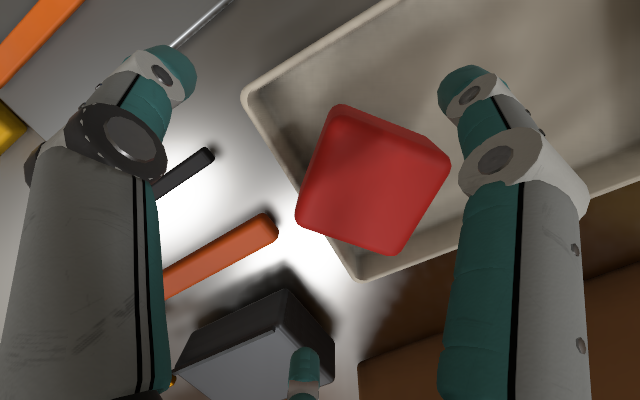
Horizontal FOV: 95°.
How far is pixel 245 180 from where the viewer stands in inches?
10.05

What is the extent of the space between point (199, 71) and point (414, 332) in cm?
33.3

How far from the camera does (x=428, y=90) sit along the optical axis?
0.698ft

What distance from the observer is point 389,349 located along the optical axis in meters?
0.34

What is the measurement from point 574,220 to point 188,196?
0.27 m

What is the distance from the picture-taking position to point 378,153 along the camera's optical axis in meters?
0.15

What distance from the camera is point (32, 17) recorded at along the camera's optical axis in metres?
0.20

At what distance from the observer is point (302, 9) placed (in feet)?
0.65

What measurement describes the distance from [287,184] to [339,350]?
0.22 meters

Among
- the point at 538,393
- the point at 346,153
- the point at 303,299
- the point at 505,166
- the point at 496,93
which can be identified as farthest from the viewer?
the point at 303,299

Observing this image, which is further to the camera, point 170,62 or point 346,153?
point 346,153

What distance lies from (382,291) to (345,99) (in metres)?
0.20

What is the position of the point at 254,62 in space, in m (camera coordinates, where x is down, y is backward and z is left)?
(-0.100, -0.213, 0.048)

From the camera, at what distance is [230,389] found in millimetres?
309

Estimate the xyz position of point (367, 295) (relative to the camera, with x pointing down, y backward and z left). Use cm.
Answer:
(10.1, -30.8, -5.0)

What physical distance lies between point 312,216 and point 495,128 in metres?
0.11

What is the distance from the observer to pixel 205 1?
0.626 feet

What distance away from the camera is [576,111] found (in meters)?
0.21

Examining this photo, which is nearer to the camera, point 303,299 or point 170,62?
point 170,62

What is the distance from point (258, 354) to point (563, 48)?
1.135 feet

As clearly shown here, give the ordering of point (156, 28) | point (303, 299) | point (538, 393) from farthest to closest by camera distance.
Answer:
point (303, 299) → point (156, 28) → point (538, 393)

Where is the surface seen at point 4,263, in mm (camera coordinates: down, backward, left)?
(67, -310, 334)

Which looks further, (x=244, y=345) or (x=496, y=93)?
(x=244, y=345)
